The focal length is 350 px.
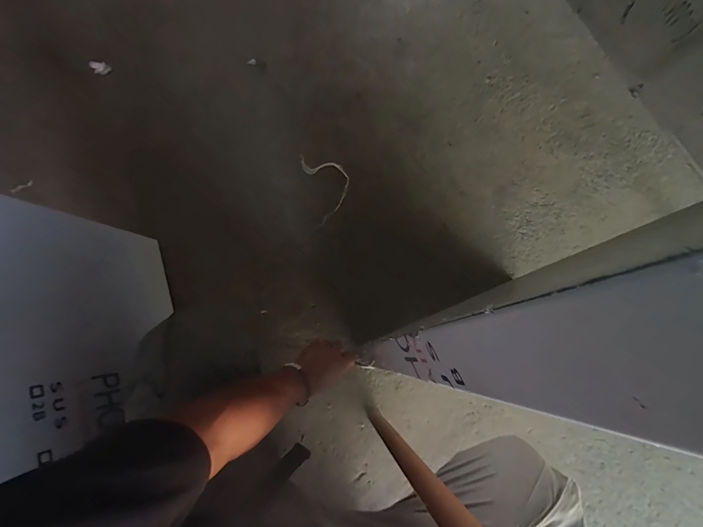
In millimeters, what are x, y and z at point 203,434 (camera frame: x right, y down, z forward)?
(-138, 160, 329)

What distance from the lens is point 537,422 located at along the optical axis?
29.11 inches

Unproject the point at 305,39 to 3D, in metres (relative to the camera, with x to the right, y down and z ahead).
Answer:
(-0.121, -0.591, 0.927)

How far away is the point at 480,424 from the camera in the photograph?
739 millimetres

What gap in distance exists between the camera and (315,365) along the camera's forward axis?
64.1cm

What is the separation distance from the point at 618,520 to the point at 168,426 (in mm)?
867

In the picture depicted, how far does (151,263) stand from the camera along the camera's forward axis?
0.694 metres

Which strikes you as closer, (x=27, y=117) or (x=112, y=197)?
(x=27, y=117)

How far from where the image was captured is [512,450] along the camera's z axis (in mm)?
500

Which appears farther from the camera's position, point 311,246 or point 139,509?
point 311,246

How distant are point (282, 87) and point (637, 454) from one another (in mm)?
1173

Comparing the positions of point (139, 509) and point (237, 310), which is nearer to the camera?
point (139, 509)

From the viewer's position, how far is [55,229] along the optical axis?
556 mm

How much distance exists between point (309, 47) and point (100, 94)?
0.558 metres

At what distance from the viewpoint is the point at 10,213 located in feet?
1.660

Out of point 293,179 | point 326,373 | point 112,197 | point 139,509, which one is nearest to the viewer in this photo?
point 139,509

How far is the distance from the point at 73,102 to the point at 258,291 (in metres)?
0.655

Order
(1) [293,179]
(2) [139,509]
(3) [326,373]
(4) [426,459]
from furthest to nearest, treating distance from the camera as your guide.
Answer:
(1) [293,179] → (4) [426,459] → (3) [326,373] → (2) [139,509]

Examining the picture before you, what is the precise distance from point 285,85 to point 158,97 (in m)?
0.402

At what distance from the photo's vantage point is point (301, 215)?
829 mm

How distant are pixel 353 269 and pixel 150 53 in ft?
2.793

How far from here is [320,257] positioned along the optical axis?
801mm

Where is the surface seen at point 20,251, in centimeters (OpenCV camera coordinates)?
(-49.0, -1.8, 52.1)
